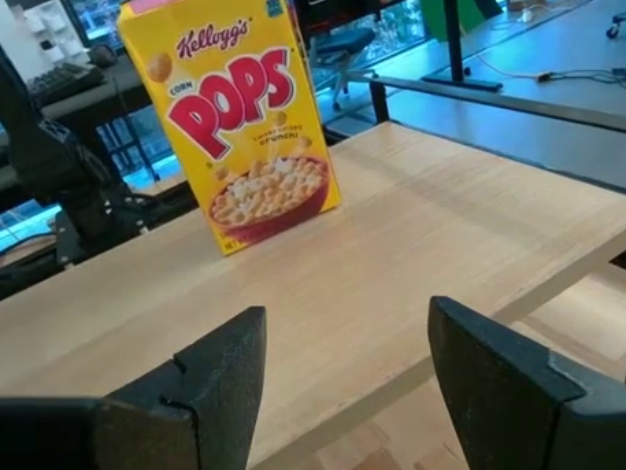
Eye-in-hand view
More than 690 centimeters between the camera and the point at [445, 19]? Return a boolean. false
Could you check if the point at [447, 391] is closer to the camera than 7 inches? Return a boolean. true
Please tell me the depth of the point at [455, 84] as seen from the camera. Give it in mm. 3314
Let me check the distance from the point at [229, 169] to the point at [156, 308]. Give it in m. 0.077
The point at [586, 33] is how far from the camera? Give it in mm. 3376
